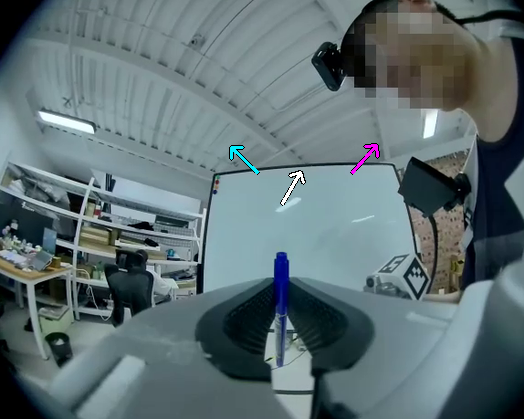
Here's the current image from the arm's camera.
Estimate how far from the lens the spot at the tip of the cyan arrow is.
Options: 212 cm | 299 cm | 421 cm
212 cm
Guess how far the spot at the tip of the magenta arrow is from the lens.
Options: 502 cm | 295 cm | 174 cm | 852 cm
174 cm
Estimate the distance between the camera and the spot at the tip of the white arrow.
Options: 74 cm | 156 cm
74 cm
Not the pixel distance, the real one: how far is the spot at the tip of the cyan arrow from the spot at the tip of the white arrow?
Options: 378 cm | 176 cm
176 cm
